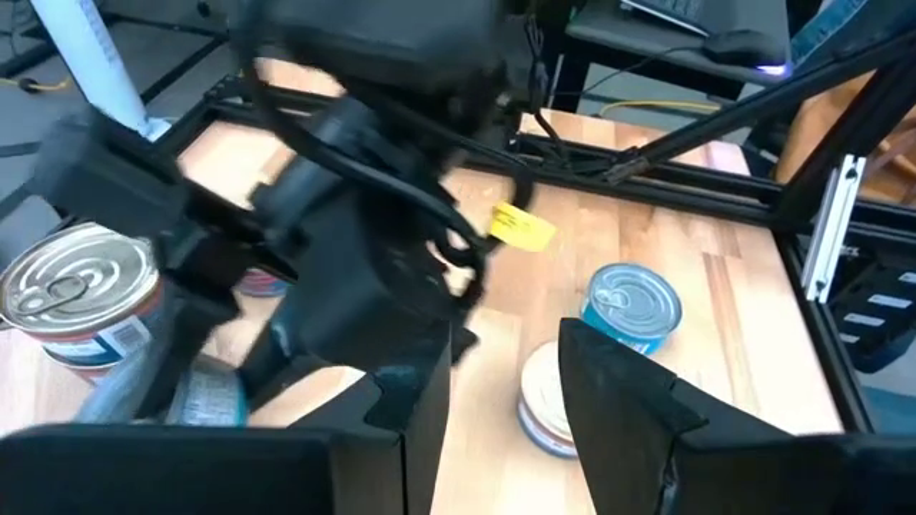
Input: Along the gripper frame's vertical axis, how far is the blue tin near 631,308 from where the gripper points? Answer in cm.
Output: down by 12.6 cm
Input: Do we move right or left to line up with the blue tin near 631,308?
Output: right
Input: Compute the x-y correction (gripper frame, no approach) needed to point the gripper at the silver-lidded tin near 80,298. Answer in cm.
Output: left by 22.6 cm, down by 5.2 cm
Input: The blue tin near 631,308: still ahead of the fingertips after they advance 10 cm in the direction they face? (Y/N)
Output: Y
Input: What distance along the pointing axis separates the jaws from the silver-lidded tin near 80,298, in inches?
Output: 5.5 in
